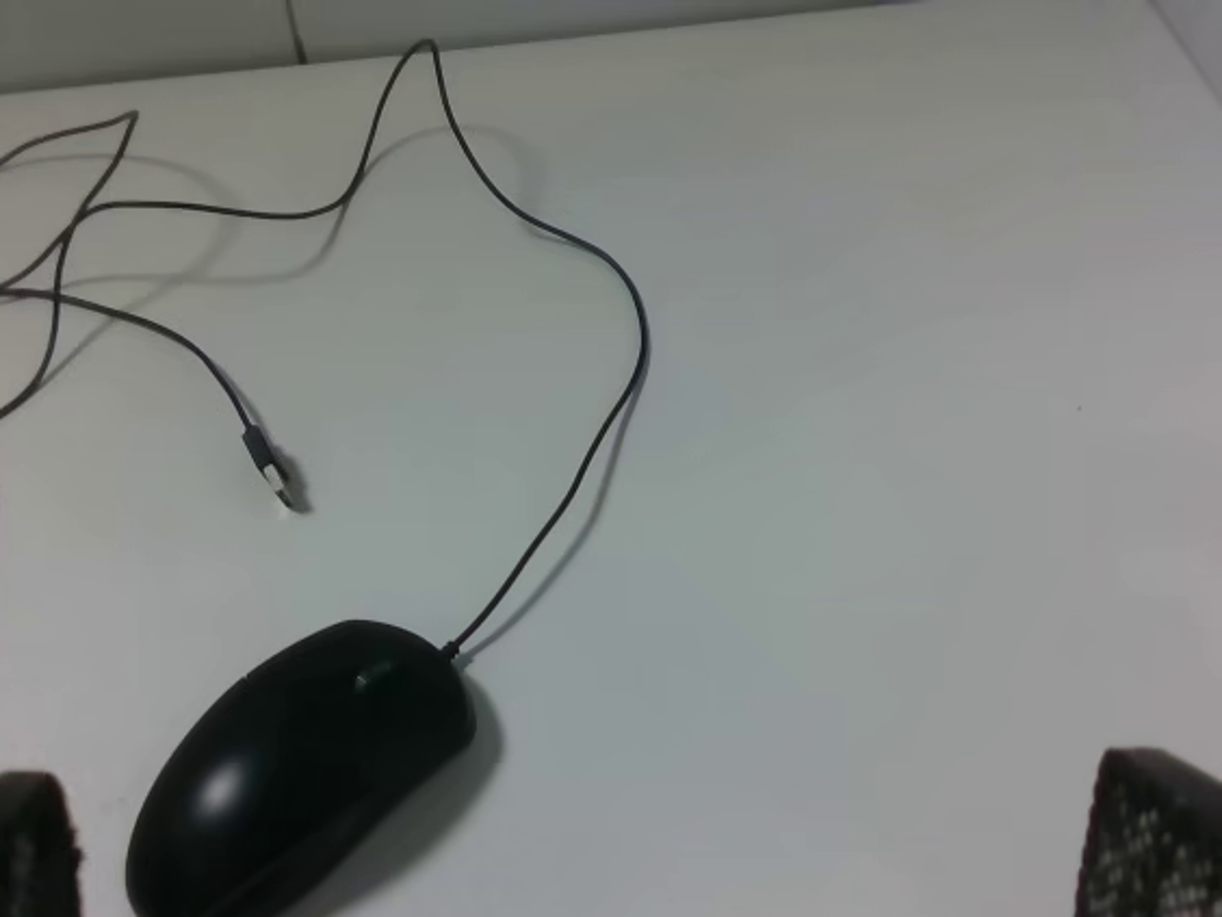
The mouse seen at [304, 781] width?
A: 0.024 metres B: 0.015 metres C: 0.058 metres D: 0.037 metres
C

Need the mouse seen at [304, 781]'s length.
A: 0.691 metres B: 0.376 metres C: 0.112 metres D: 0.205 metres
C

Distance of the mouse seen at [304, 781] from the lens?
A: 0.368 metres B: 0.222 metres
A

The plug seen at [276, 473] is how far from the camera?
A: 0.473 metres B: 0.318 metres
A

